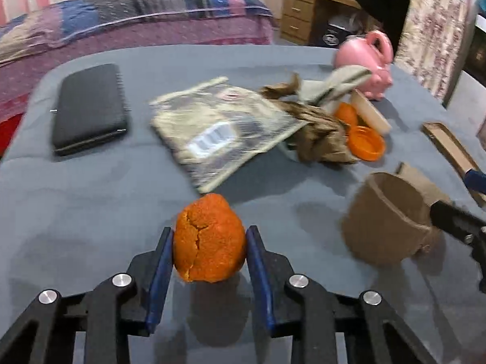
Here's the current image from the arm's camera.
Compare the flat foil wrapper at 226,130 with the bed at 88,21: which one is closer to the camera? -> The flat foil wrapper is closer.
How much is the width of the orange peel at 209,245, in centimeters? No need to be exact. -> 3 cm
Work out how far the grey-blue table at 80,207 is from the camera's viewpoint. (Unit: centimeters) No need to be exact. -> The grey-blue table at 80,207 sits about 16 cm away.
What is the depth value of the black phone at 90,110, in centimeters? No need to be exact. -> 22 cm from the camera.
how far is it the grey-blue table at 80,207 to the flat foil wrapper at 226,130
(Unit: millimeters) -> roughly 121 mm
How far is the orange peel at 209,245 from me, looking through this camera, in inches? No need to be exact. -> About 4 in from the camera.
